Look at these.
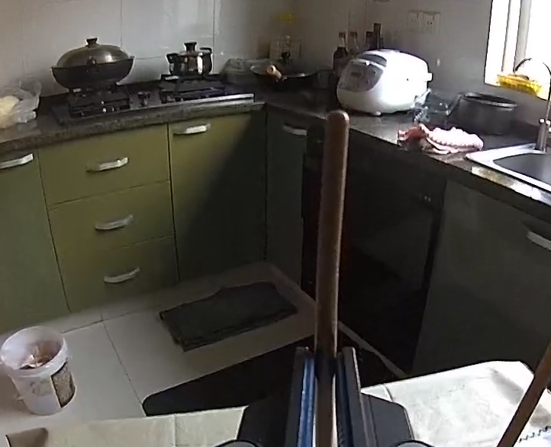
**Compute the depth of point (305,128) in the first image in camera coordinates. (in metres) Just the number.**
1.60

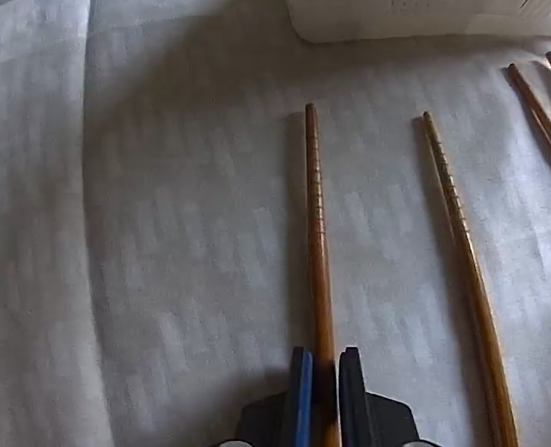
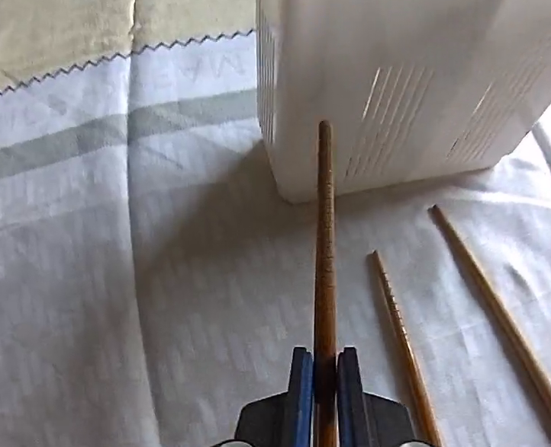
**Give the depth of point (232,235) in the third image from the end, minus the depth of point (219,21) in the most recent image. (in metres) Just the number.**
1.67

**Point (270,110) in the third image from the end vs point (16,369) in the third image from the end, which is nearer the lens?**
point (16,369) in the third image from the end

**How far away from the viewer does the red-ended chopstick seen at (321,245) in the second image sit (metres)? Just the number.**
0.14

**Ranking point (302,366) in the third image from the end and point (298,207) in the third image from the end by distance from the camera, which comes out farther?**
point (298,207) in the third image from the end

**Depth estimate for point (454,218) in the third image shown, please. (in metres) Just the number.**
0.24

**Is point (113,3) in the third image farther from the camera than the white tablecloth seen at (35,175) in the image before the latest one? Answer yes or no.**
Yes

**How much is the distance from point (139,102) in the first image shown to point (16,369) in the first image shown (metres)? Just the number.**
1.04

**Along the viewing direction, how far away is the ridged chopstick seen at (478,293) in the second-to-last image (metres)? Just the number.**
0.14

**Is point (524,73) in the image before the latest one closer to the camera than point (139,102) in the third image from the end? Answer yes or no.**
Yes

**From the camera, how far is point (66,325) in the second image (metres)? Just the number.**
0.13

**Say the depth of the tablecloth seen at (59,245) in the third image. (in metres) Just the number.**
0.22

